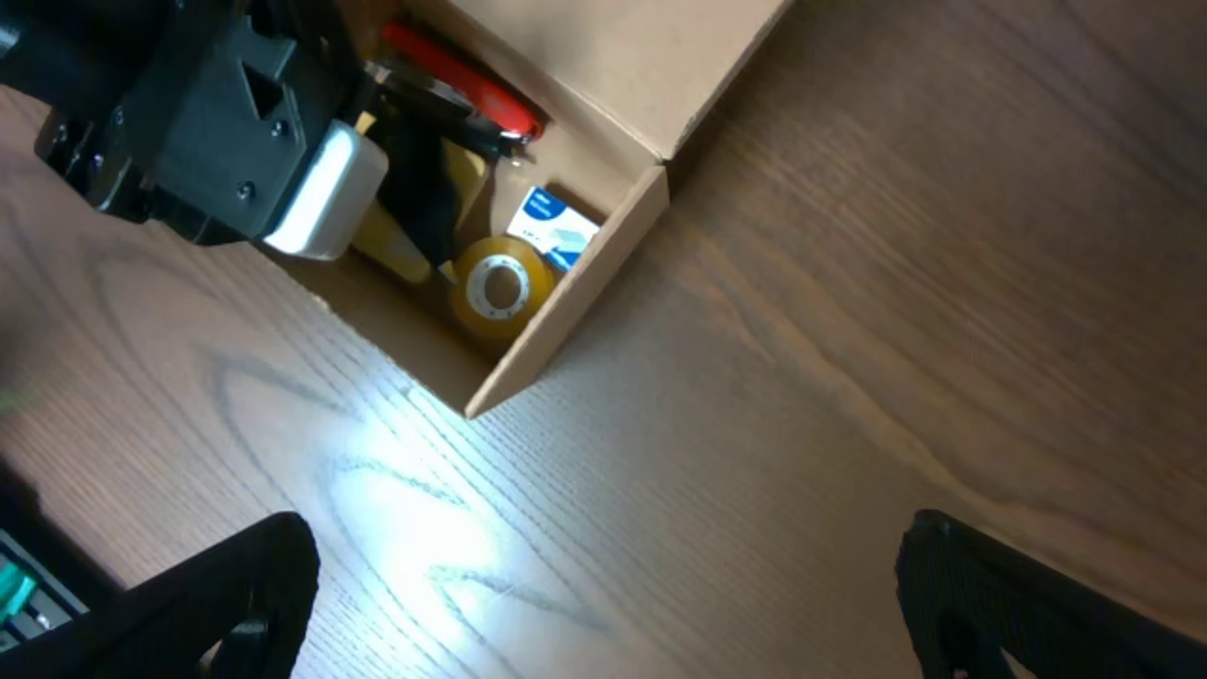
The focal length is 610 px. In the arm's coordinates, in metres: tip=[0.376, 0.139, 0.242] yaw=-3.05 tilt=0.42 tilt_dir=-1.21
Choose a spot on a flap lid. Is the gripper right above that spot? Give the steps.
Flap lid: pixel (647, 55)
Where the gripper would land: (653, 389)
Gap right in the image ~ 0.000 m
Gap up in the image ~ 0.141 m
Image right, in the arm's axes = (cos(yaw), sin(yaw)) = (cos(-3.05), sin(-3.05)) = (-0.996, -0.091)
Image up, in the arm's axes = (-sin(yaw), cos(yaw)) = (0.091, -0.996)
Move = gap right * image right + gap up * image up = 0.000 * (-0.996, -0.091) + 0.141 * (0.091, -0.996) = (0.013, -0.140) m
Target = tip + move = (0.376, 0.139) + (0.013, -0.140) = (0.389, -0.001) m
Length of the move = sqrt(0.013**2 + (-0.140)**2) = 0.141 m
Lined up (within 0.02 m)? 0.141 >= 0.02, so no
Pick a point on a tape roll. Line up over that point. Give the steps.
Tape roll: pixel (500, 257)
Where the gripper would land: (653, 389)
Gap right in the image ~ -0.083 m
Gap up in the image ~ 0.073 m
Image right, in the arm's axes = (cos(yaw), sin(yaw)) = (cos(-3.05), sin(-3.05)) = (-0.996, -0.091)
Image up, in the arm's axes = (-sin(yaw), cos(yaw)) = (0.091, -0.996)
Move = gap right * image right + gap up * image up = -0.083 * (-0.996, -0.091) + 0.073 * (0.091, -0.996) = (0.089, -0.065) m
Target = tip + move = (0.376, 0.139) + (0.089, -0.065) = (0.465, 0.074) m
Length of the move = sqrt(0.089**2 + (-0.065)**2) = 0.110 m
Already lined up (within 0.02 m)? 0.110 >= 0.02, so no
